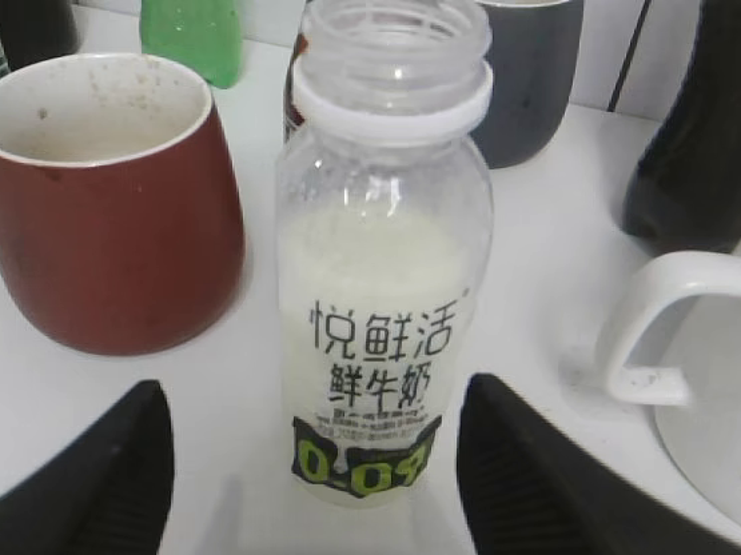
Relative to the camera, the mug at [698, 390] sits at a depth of 19.9 cm.
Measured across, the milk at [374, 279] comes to 4.3 cm.
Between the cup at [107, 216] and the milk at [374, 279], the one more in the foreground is the milk.
